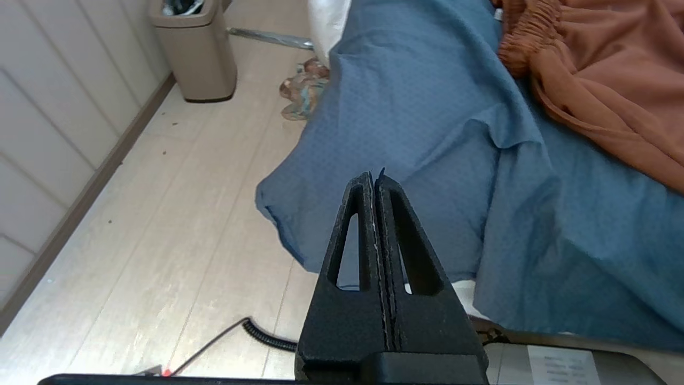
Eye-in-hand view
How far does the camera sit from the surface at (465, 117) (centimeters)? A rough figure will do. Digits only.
33
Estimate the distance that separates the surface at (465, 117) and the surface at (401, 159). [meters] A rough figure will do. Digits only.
0.07
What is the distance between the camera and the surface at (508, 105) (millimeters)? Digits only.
323
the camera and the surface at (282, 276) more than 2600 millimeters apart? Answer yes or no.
No
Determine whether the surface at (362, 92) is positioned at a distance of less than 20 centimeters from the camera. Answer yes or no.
No
